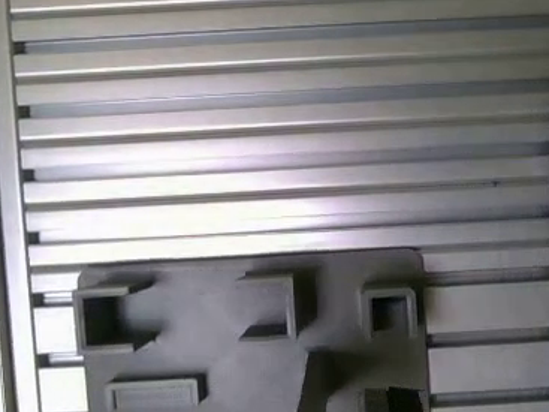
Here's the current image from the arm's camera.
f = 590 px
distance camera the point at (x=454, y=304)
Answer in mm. It's 364 mm away.
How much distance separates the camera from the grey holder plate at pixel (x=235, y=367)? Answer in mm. 371 mm from the camera.
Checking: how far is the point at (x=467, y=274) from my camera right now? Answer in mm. 364 mm or so.
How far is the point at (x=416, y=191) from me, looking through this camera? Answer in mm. Roughly 367 mm from the viewpoint.
